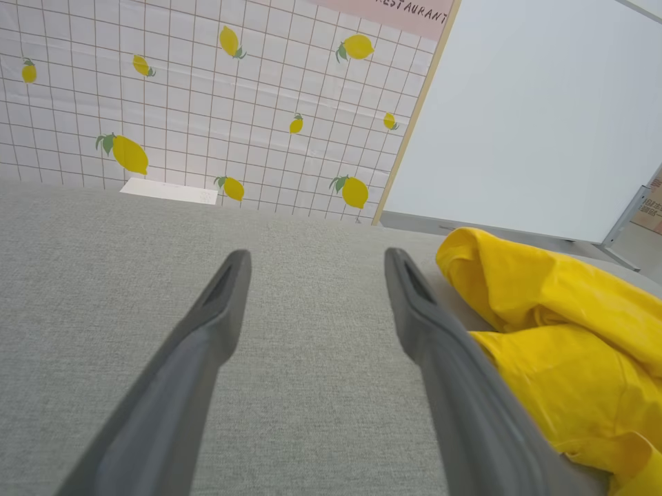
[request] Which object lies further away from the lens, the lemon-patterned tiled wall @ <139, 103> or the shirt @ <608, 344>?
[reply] The lemon-patterned tiled wall
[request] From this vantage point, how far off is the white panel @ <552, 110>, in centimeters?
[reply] 112.5 cm
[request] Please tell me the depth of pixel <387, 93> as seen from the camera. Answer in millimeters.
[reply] 811 mm
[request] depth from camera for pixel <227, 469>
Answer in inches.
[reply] 6.4 in
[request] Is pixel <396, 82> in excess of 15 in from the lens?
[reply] Yep
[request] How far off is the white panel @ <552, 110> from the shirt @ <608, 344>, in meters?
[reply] 1.172 m
